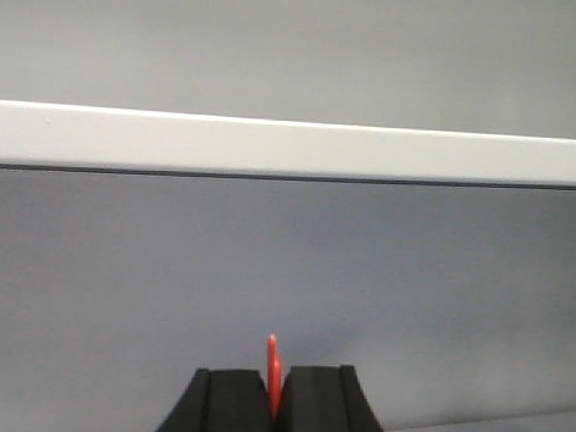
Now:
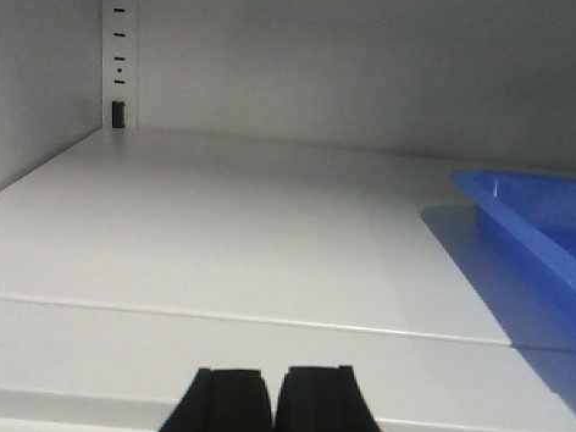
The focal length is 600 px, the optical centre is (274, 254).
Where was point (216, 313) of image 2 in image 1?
out of view
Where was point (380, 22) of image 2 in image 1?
[121, 340]
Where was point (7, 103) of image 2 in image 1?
out of view
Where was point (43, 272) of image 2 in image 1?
out of view
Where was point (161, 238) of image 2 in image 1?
out of view
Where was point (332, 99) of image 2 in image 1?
[83, 416]
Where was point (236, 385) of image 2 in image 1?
on the gripper
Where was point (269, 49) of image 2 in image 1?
[9, 381]
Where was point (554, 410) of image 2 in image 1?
out of view
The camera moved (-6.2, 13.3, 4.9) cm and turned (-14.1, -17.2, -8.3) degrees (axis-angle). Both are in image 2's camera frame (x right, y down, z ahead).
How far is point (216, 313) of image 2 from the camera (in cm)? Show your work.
In image 1: out of view, so can't triangulate
Depth: about 23.2 cm
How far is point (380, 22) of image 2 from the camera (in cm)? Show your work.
In image 1: (121, 340)
Lens distortion: small
Without the rotation = (121, 340) rotated by (14.1, 17.2, 8.3) degrees = (305, 181)
Shift in y = 181 - 22 = 159 px
Pixels from centre = 181 - 254 = -73 px
Depth = (focal length * move down - pixels from centre * move ahead) / shift = (600 * 13.3 - (-73) * 4.9) / 159 = (7980 - (-357.7)) / 159 = 8337.7 / 159 = 52.4 cm
